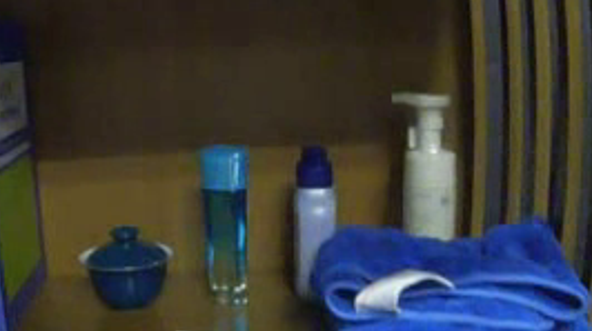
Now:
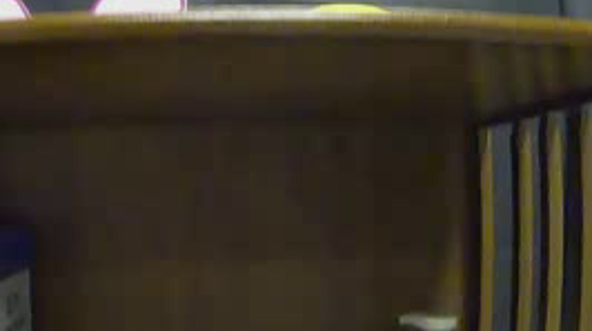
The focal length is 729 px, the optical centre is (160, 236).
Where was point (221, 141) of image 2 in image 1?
out of view
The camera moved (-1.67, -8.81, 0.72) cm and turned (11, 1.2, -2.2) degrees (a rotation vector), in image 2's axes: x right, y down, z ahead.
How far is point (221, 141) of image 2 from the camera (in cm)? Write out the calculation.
Match in image 1: out of view, so can't triangulate
Estimated depth ≈ 65.9 cm
